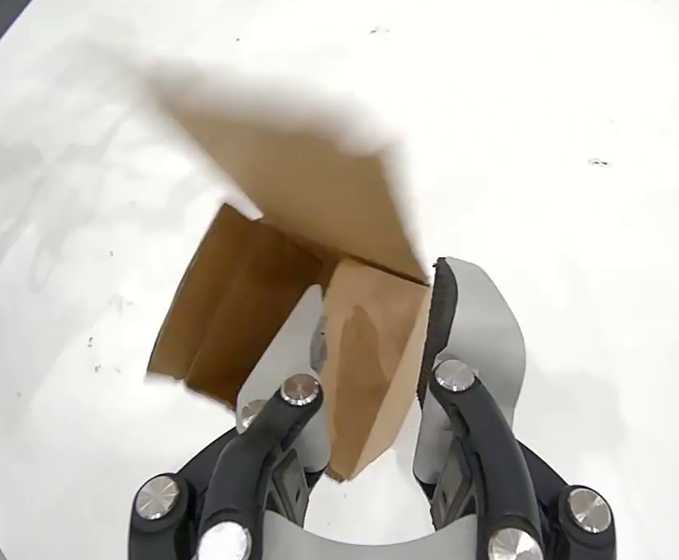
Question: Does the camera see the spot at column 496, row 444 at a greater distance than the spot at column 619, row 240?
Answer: No.

